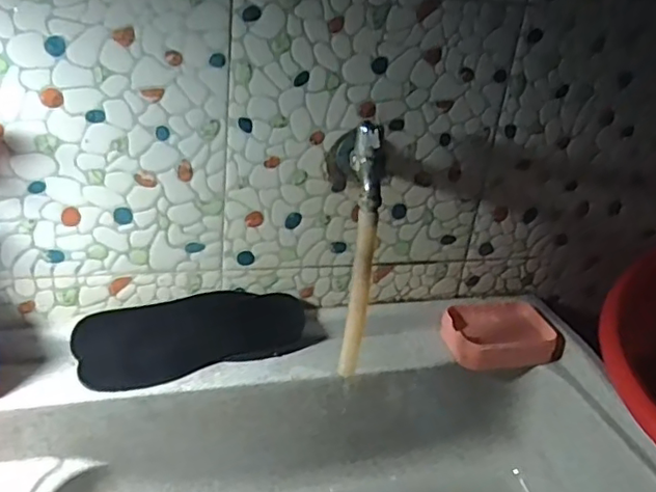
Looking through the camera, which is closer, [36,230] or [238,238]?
[36,230]

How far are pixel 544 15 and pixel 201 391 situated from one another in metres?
0.524

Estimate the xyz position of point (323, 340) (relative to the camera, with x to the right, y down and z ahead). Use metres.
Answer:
(-0.005, 0.111, 0.717)

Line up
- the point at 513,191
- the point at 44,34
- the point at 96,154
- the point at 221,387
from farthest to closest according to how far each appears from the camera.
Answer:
the point at 513,191 > the point at 221,387 > the point at 96,154 > the point at 44,34

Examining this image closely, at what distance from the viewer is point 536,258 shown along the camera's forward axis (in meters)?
0.788

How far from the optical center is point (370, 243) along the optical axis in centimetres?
58.7

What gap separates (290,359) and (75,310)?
23.7cm

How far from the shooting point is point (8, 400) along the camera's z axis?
0.586m

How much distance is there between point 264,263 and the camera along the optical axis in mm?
680

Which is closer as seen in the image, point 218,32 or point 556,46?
point 218,32

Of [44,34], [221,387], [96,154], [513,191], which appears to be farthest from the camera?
[513,191]

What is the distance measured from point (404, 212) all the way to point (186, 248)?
0.245 metres

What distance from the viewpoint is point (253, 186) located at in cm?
63.4

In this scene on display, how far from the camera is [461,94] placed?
2.125ft

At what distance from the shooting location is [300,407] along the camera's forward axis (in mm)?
671

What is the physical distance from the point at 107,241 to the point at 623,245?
2.089 ft

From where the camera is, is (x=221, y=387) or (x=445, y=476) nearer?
(x=221, y=387)

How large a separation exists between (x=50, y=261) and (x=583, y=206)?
0.620 meters

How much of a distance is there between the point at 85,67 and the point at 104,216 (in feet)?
0.475

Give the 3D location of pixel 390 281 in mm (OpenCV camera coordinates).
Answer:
(76, 43, 740)

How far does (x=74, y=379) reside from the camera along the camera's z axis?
2.015ft

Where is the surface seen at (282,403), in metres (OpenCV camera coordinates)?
(-0.049, 0.170, 0.662)

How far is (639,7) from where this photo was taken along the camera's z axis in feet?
2.147
